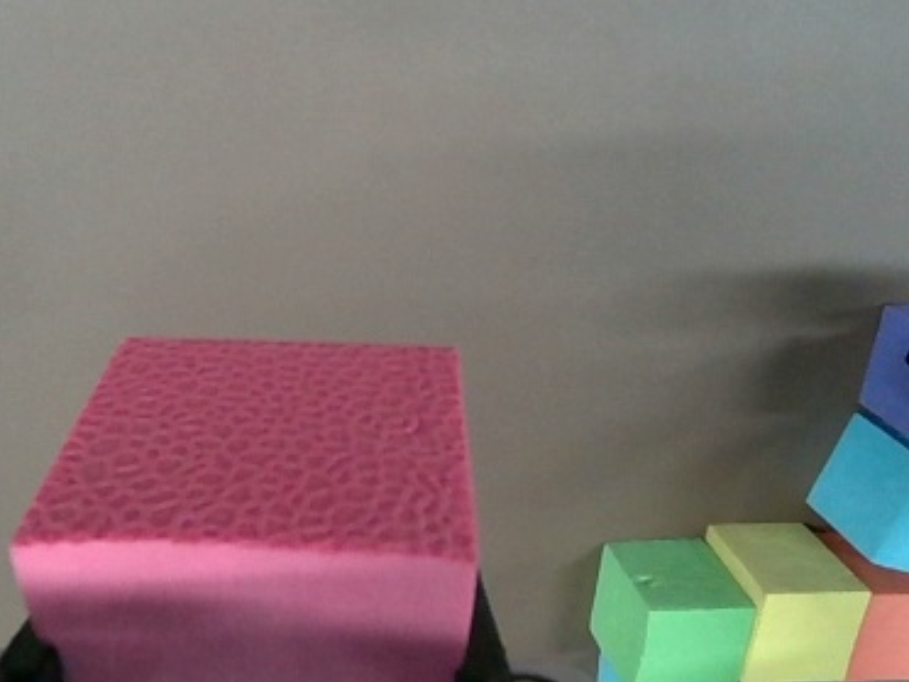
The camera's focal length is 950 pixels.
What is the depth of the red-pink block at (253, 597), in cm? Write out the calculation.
Actual size ≈ 5.7 cm
Endpoints: (25, 597), (472, 597)
Apparent size = 472 − 25 = 447 px
Distance from the camera = focal length × actual size / apparent size = 950 × 5.7 / 447 = 12.1 cm
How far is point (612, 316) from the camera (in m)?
0.491
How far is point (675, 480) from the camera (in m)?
0.530
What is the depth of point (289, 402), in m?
0.147
